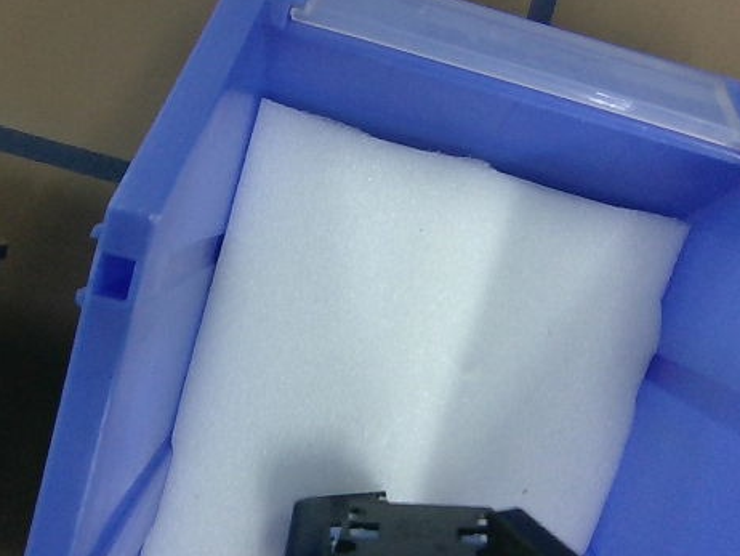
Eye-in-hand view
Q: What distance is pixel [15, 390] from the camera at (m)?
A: Approx. 0.310 meters.
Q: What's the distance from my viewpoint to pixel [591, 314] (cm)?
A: Approx. 29.0 centimeters.
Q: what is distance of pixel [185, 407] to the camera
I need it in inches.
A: Approx. 11.2 inches.
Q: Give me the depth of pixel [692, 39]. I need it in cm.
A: Approx. 31.1 centimeters.
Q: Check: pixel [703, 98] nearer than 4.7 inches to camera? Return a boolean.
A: False
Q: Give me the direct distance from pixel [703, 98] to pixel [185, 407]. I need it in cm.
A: Approx. 21.8 centimeters.
